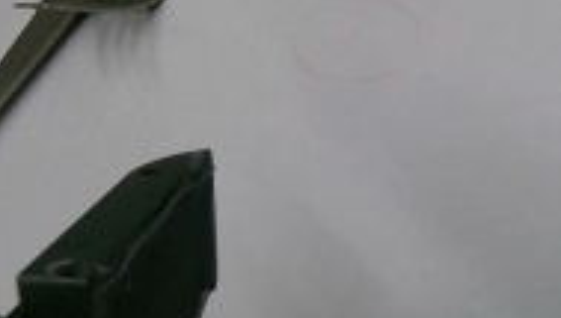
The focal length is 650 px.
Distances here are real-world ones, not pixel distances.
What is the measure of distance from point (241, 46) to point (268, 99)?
0.086ft

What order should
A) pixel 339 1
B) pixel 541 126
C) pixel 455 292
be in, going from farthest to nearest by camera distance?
pixel 339 1, pixel 541 126, pixel 455 292

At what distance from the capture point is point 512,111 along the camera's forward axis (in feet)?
0.55

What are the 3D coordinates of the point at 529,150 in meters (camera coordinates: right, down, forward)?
(0.064, -0.002, 0.157)

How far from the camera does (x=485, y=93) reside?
172mm

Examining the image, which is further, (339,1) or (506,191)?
(339,1)

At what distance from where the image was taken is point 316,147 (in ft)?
0.56

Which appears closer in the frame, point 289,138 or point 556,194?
point 556,194

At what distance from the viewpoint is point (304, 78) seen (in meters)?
0.19

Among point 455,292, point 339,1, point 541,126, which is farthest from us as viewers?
point 339,1

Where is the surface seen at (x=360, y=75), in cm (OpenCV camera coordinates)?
(2.4, -2.4, 18.6)

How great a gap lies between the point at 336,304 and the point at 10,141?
4.34 inches

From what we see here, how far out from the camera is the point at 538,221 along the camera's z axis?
14.4 cm

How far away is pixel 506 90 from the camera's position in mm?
171

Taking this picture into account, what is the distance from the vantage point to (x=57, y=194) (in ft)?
0.59

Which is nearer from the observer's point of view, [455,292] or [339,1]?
[455,292]

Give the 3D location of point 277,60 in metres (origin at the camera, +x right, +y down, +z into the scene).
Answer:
(0.000, -0.030, 0.196)

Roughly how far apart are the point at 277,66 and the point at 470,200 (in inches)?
2.90

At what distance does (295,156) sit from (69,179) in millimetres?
61

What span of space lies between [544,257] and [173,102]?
0.11 metres

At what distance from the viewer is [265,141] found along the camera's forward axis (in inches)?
6.99

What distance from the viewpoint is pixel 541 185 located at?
5.90 inches

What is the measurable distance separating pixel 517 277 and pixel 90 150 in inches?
4.70
